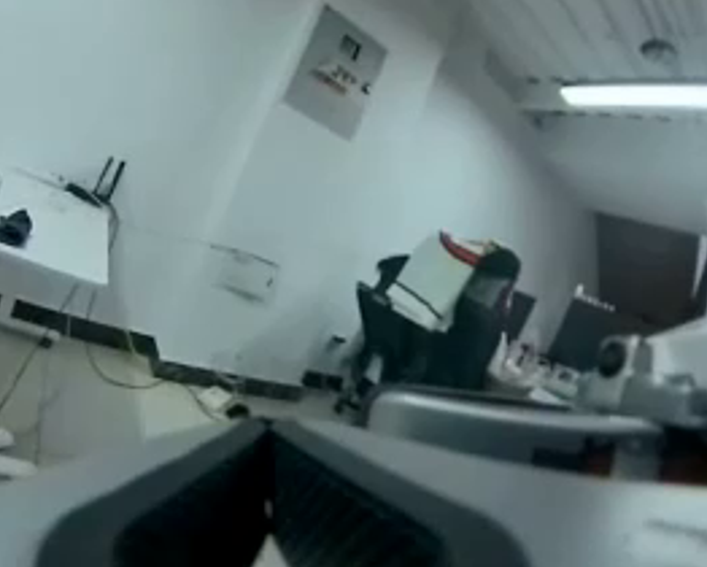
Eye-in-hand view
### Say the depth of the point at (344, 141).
208.2 centimeters

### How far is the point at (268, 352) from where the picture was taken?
226.5 centimeters

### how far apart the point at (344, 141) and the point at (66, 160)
141.8 centimeters

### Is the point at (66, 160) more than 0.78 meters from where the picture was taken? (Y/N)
Y

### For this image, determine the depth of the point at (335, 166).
210.4 centimeters

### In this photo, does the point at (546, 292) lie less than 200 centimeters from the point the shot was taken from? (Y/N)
N

